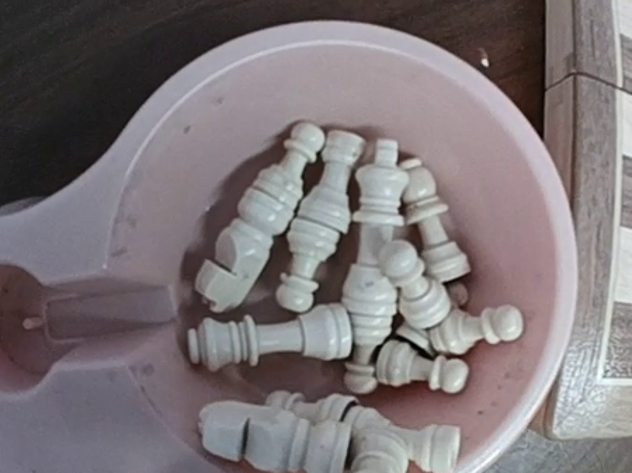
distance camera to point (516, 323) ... 12.5 cm.
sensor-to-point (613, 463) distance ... 17.5 cm.
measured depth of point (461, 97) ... 12.0 cm.
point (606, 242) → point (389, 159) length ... 9.2 cm.
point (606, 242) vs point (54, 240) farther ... Point (606, 242).
